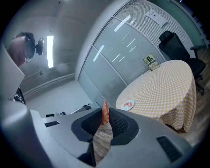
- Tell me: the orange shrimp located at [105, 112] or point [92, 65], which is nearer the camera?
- The orange shrimp located at [105, 112]
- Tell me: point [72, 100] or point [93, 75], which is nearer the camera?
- Point [93, 75]
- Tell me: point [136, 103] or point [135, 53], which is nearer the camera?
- Point [136, 103]
